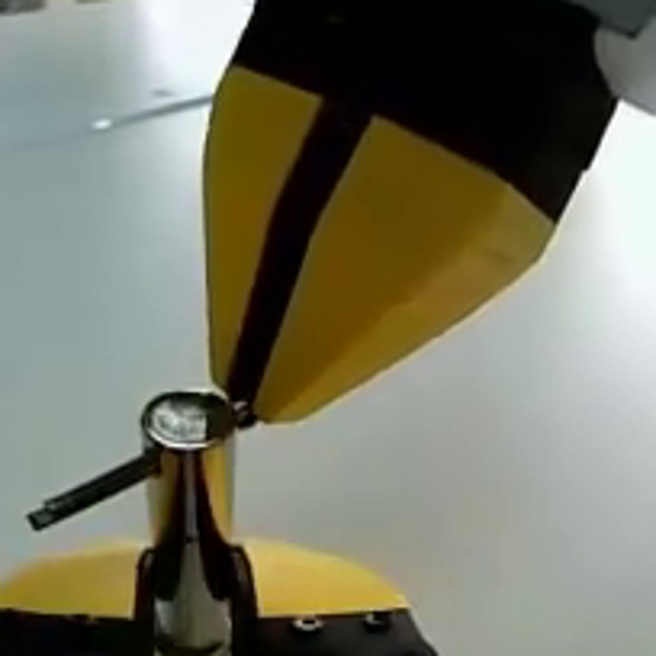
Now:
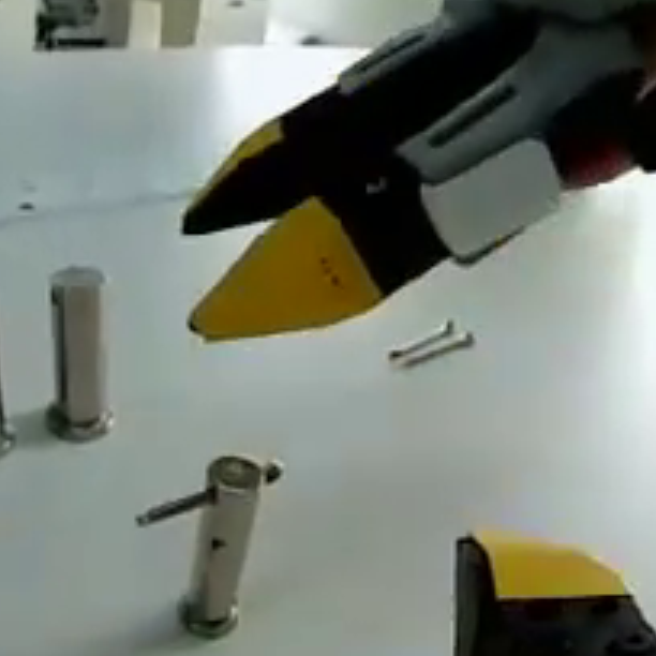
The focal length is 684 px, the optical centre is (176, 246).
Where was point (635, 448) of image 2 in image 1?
[628, 349]
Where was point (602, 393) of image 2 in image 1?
[577, 288]
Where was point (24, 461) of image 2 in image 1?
out of view
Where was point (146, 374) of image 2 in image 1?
out of view
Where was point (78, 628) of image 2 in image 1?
out of view
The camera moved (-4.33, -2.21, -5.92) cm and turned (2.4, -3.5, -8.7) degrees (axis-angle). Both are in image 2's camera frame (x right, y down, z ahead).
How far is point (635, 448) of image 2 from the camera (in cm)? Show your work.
Same point in image 1: (628, 349)
Lens distortion: too large to triangulate
Depth ≈ 25.7 cm
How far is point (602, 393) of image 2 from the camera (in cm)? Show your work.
Same point in image 1: (577, 288)
Lens distortion: too large to triangulate
Depth ≈ 29.7 cm
